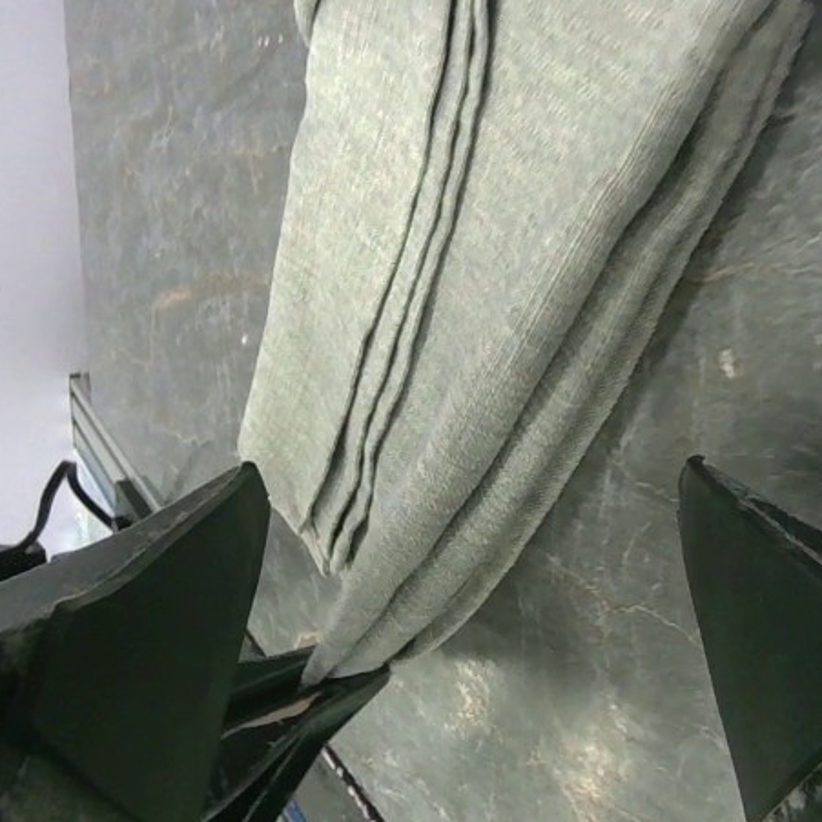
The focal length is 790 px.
> so is the cloth at x=544, y=88 left of the tool tip or what
Reply YES or NO.
NO
> tcp to the cloth at x=544, y=88 along the approach axis, how far
Roughly is fine. Reply in plain English.
Depth-wise, along the approach, the cloth at x=544, y=88 lies in front of the fingers by 8 cm.
